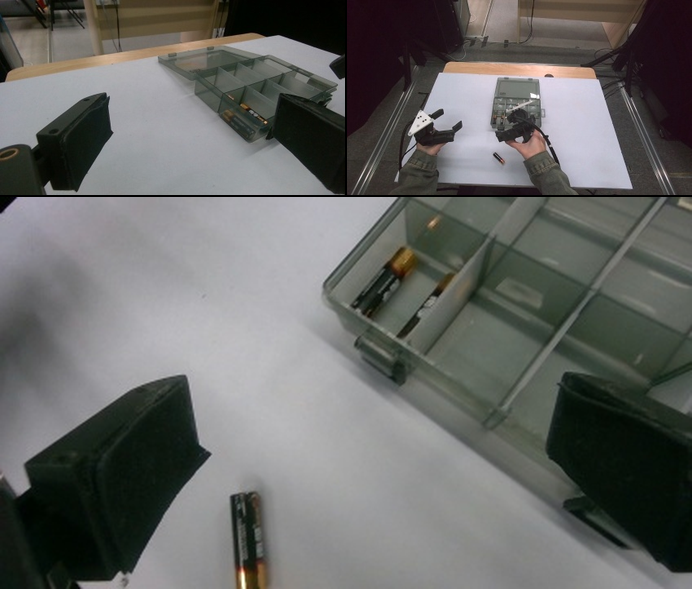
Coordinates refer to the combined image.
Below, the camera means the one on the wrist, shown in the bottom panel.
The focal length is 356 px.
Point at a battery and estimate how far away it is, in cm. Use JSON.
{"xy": [248, 540], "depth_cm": 17.1}
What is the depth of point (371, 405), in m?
0.189
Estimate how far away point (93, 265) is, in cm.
26.0
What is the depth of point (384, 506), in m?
0.175
